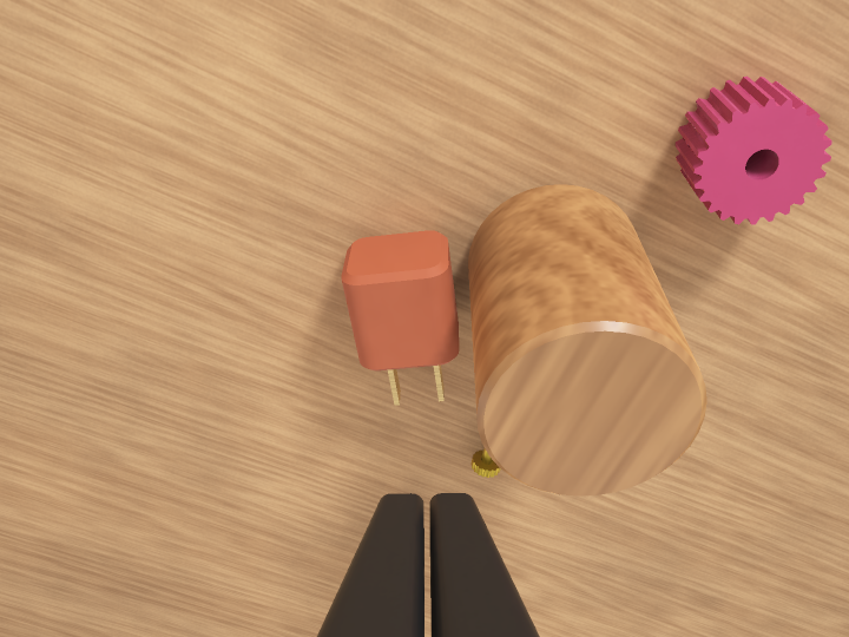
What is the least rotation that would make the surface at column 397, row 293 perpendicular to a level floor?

90°

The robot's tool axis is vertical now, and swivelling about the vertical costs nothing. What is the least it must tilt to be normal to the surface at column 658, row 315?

90°

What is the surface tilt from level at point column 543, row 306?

90°

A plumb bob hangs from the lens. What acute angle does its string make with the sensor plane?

57°

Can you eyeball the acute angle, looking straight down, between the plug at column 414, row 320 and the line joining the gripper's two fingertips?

83°

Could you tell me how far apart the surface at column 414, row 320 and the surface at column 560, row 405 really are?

0.05 m

